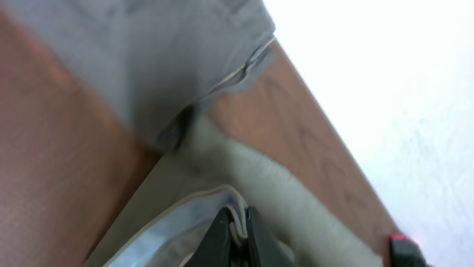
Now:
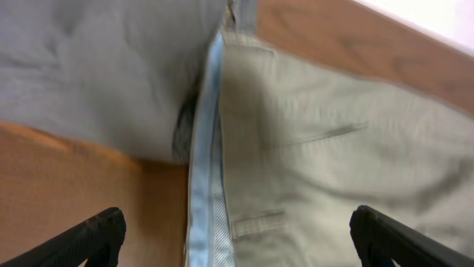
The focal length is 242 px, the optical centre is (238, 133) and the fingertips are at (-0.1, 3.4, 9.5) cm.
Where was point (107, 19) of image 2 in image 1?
[163, 22]
